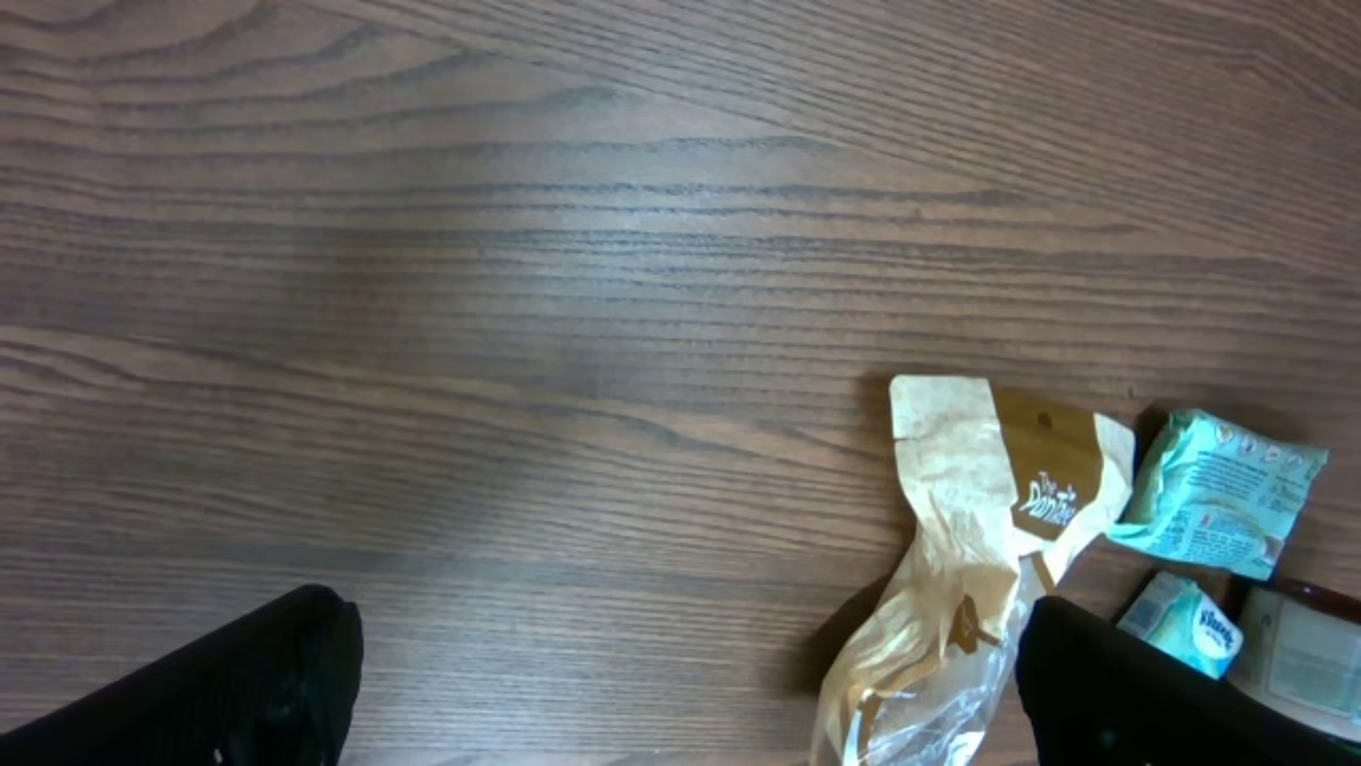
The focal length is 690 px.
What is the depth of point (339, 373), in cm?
25.5
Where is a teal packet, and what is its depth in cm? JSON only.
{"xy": [1221, 486], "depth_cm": 33.9}
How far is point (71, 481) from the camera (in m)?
0.241
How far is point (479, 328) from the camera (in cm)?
26.5
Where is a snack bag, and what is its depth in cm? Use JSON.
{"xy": [1013, 460], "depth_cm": 28.0}
